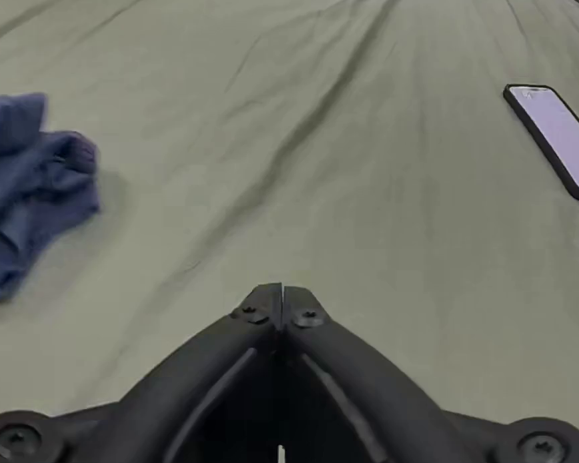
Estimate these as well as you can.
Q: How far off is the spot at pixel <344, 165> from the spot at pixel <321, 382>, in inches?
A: 8.7 inches
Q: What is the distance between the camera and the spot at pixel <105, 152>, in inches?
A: 10.5 inches
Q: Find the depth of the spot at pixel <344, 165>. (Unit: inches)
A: 11.1 inches
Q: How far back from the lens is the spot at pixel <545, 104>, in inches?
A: 13.5 inches
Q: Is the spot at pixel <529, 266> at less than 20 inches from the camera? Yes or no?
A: yes
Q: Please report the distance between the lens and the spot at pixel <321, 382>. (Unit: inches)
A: 3.1 inches
